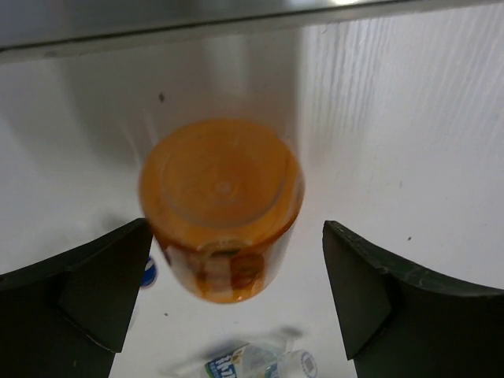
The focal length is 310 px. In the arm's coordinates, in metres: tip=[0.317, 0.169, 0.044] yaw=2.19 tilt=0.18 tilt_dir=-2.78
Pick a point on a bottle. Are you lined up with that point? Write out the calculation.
Bottle: at (260, 360)
Going straight down, the gripper lands at: (234, 226)
Offset right in the picture ≈ 0.020 m
Offset up in the picture ≈ -0.234 m
Picture right, in the arm's axes = (cos(yaw), sin(yaw)) = (cos(2.19), sin(2.19)) = (-0.580, 0.814)
Picture up, in the arm's axes = (-sin(yaw), cos(yaw)) = (-0.814, -0.580)
Move = offset right * picture right + offset up * picture up = 0.020 * (-0.580, 0.814) + (-0.234) * (-0.814, -0.580) = (0.179, 0.152) m
Goal = tip + move = (0.317, 0.169) + (0.179, 0.152) = (0.496, 0.321) m
Distance to move = sqrt(0.179^2 + 0.152^2) = 0.235 m
Lined up (within 0.02 m)? 0.235 >= 0.02, so no
